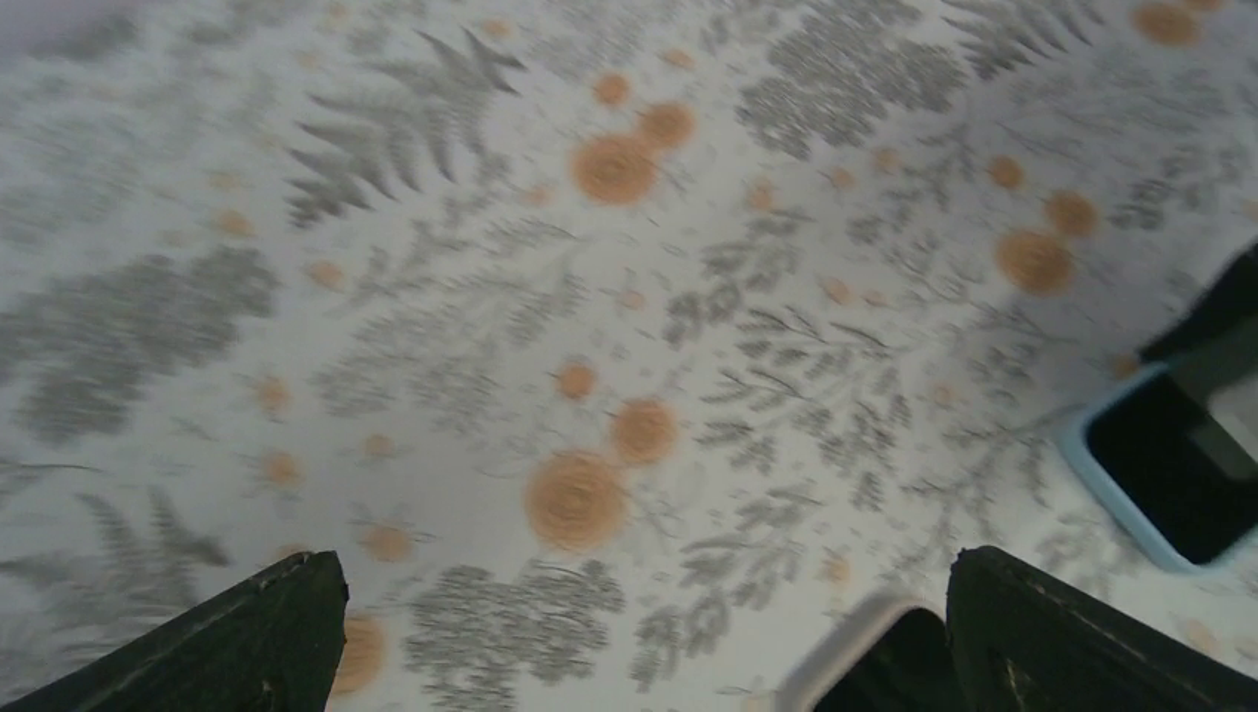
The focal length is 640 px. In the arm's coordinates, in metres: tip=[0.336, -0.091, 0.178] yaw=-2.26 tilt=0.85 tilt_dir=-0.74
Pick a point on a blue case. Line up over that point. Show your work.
Blue case: at (1071, 441)
Spot straight below the gripper: (622, 617)
Gap right in the picture ~ 0.201 m
Gap up in the picture ~ 0.070 m
Picture right, in the arm's axes = (cos(yaw), sin(yaw)) = (cos(-2.26), sin(-2.26)) = (-0.636, -0.772)
Picture up, in the arm's axes = (-sin(yaw), cos(yaw)) = (0.772, -0.636)
Move = gap right * picture right + gap up * picture up = 0.201 * (-0.636, -0.772) + 0.070 * (0.772, -0.636) = (-0.074, -0.200) m
Target = tip + move = (0.336, -0.091) + (-0.074, -0.200) = (0.262, -0.291) m
Distance to move = sqrt((-0.074)**2 + (-0.200)**2) = 0.213 m
Lined up before the move (within 0.02 m)? 0.213 >= 0.02, so no
